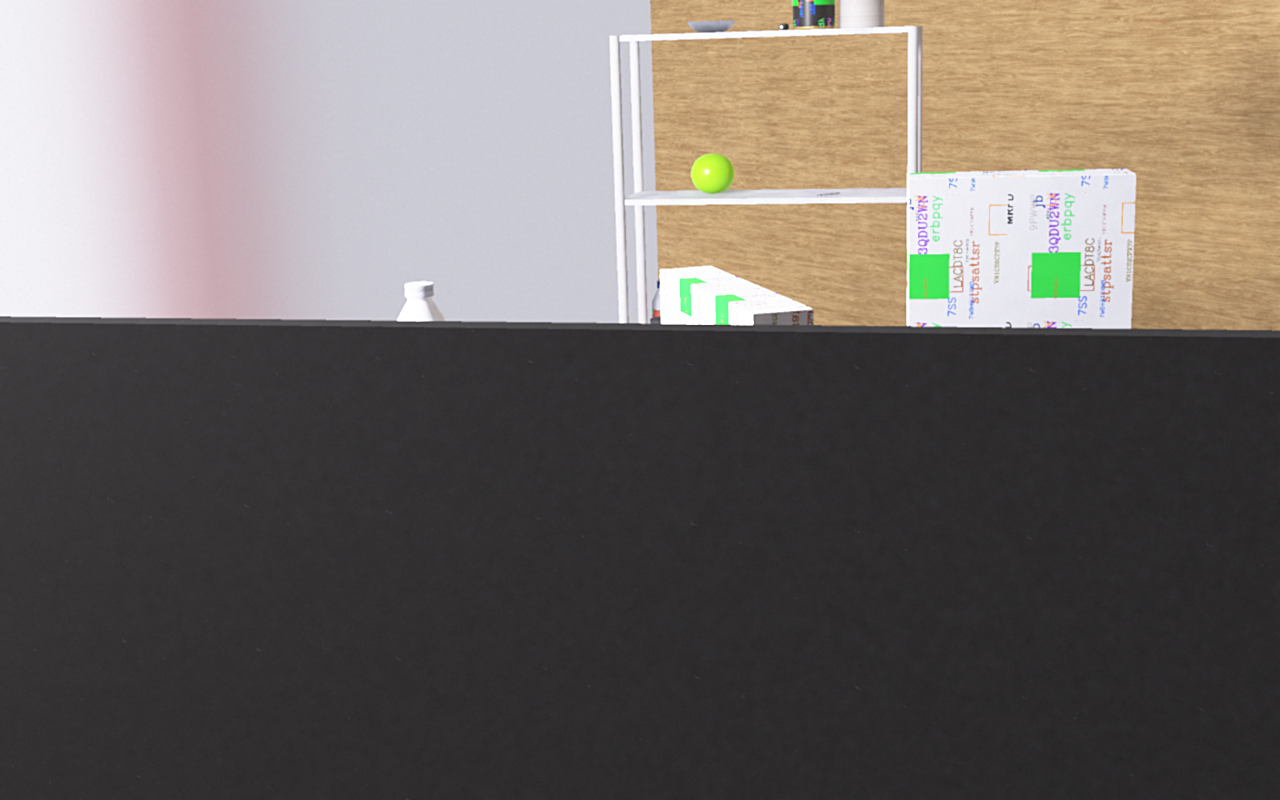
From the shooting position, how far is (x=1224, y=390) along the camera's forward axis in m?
0.809

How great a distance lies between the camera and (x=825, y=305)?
19.827 feet

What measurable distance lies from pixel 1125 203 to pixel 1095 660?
722mm

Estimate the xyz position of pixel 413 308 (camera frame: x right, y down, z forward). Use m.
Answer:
(-0.240, -0.097, 1.746)

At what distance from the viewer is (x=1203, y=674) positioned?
2.762 feet

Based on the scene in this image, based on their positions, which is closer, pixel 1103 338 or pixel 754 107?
pixel 1103 338

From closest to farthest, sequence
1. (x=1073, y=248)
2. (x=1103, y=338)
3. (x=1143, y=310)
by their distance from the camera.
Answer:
(x=1103, y=338), (x=1073, y=248), (x=1143, y=310)

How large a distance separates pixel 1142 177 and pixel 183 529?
4212 mm

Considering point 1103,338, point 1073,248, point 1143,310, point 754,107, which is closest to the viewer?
point 1103,338

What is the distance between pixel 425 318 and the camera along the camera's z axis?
174.2 centimetres

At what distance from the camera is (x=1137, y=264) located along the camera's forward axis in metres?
4.806

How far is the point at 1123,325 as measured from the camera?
1498 millimetres

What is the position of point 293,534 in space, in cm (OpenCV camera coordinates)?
(-20.0, 7.8, 95.0)

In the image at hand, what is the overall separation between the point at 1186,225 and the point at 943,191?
3405 millimetres

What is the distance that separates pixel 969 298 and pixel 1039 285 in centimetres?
6.4

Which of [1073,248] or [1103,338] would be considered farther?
[1073,248]

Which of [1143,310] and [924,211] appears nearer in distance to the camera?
[924,211]

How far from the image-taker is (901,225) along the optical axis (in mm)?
5635

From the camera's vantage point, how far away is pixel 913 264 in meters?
1.511

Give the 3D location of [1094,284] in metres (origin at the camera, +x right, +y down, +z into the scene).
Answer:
(0.413, -0.105, 1.493)

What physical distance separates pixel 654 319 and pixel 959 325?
1.076 feet

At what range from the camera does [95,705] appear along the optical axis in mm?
1009

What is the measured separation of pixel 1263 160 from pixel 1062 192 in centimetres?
322.4
